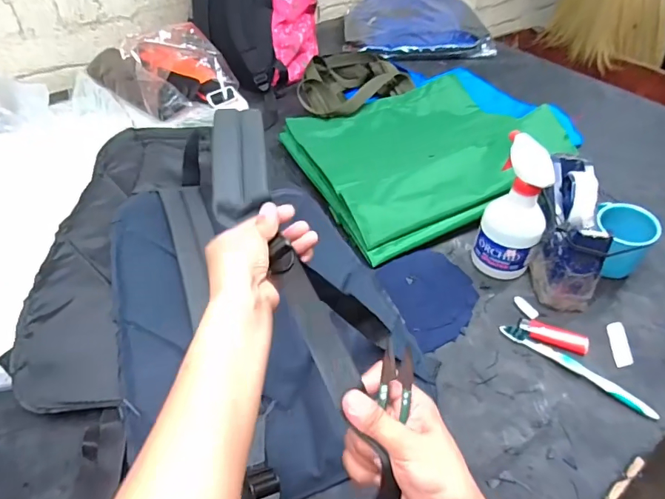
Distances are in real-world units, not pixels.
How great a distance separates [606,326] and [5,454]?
71.3cm

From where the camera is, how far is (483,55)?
3.702 ft

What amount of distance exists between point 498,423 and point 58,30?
1.144m

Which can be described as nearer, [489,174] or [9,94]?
[489,174]

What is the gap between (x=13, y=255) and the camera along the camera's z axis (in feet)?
2.025

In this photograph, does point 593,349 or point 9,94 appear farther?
point 9,94

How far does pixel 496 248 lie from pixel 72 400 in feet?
1.755

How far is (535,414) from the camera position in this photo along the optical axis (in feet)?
1.608

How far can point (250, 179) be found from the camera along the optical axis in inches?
17.08

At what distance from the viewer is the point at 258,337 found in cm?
31.3

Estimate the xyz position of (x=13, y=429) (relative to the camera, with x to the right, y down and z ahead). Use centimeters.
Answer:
(-34.5, 19.4, 48.0)

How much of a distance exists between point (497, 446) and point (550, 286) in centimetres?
22.1

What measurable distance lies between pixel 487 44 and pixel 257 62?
59.2 centimetres

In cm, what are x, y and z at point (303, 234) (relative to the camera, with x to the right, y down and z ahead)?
(-2.6, -1.4, 39.6)

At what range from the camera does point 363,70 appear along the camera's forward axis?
3.233ft

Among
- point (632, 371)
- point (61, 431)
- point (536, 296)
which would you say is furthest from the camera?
point (536, 296)

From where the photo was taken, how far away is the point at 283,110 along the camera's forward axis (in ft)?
3.133

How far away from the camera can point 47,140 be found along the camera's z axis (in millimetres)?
825

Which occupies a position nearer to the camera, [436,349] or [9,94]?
[436,349]

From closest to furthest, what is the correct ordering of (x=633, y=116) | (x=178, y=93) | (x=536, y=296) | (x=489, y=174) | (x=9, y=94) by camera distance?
1. (x=536, y=296)
2. (x=489, y=174)
3. (x=178, y=93)
4. (x=9, y=94)
5. (x=633, y=116)

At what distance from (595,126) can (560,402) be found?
70.4cm

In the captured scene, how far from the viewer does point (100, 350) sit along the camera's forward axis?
1.598ft

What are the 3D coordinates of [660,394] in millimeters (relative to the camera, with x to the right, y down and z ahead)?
(371, 164, 501)
